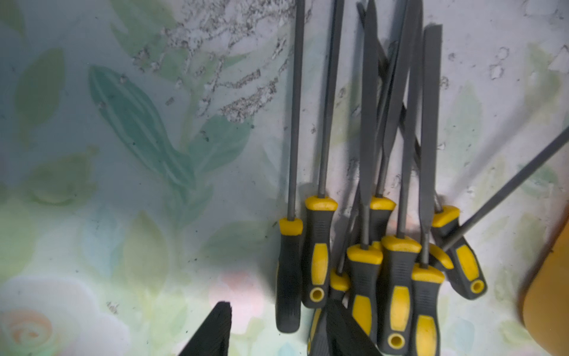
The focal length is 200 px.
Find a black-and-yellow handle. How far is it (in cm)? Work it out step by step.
Location: (321, 206)
Endpoints: (311, 308), (322, 198)
Apparent size = sqrt((322 - 311)**2 + (308 - 198)**2) = 111 px
True size ~ 5.8 cm
Distance from the camera = focal length * true size / apparent size = 200 * 5.8 / 111 = 10.5 cm
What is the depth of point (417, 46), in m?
0.10
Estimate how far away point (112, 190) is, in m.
0.10
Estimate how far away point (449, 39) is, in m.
0.10
